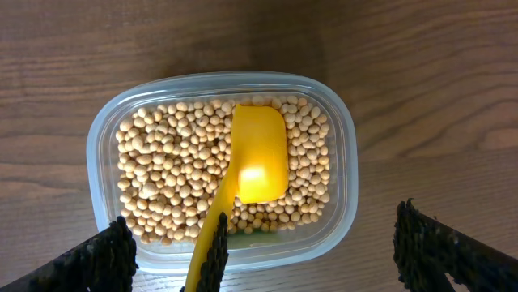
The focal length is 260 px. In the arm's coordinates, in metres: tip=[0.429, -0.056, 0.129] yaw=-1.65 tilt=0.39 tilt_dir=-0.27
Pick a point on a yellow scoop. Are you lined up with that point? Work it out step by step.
Yellow scoop: pixel (254, 181)
Where the gripper would land: (249, 198)
Gap right in the image ~ 0.003 m
Gap up in the image ~ 0.010 m
Image right, in the arm's axes = (cos(yaw), sin(yaw)) = (cos(-1.65), sin(-1.65)) = (-0.079, -0.997)
Image up, in the arm's axes = (-sin(yaw), cos(yaw)) = (0.997, -0.079)
Move = gap right * image right + gap up * image up = 0.003 * (-0.079, -0.997) + 0.010 * (0.997, -0.079) = (0.010, -0.004) m
Goal = tip + move = (0.429, -0.056) + (0.010, -0.004) = (0.439, -0.060) m
Distance to move = sqrt(0.010**2 + (-0.004)**2) = 0.011 m
Lined up (within 0.02 m)? 0.011 < 0.02, so yes
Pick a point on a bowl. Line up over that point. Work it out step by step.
Bowl: pixel (260, 251)
Where the gripper would land: (249, 198)
Gap right in the image ~ 0.008 m
Gap up in the image ~ -0.037 m
Image right, in the arm's axes = (cos(yaw), sin(yaw)) = (cos(-1.65), sin(-1.65)) = (-0.079, -0.997)
Image up, in the arm's axes = (-sin(yaw), cos(yaw)) = (0.997, -0.079)
Move = gap right * image right + gap up * image up = 0.008 * (-0.079, -0.997) + (-0.037) * (0.997, -0.079) = (-0.038, -0.005) m
Goal = tip + move = (0.429, -0.056) + (-0.038, -0.005) = (0.391, -0.061) m
Distance to move = sqrt((-0.038)**2 + (-0.005)**2) = 0.038 m
Lined up already (within 0.02 m)? 0.038 >= 0.02, so no
